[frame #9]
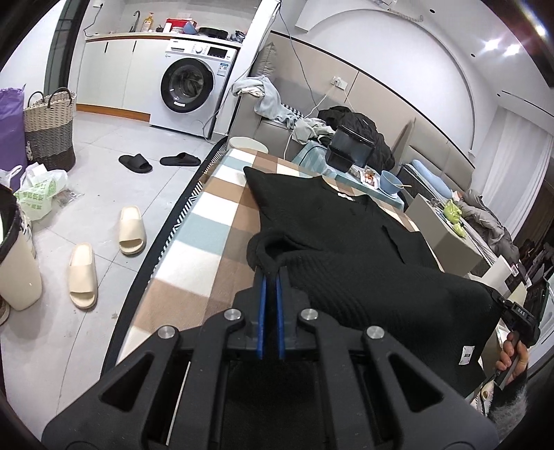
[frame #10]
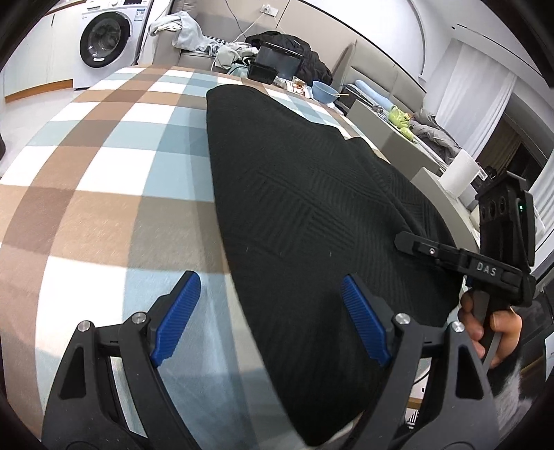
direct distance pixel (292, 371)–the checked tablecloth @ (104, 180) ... 0.22 metres.
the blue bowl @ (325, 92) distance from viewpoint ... 1.05 metres.
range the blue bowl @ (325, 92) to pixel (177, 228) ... 1.22 metres.
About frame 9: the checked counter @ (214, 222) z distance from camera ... 0.35 metres.
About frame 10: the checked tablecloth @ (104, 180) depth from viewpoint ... 0.16 metres.
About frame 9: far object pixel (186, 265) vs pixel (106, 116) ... Pixel (106, 116).
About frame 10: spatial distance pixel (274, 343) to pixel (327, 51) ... 3.49 metres.
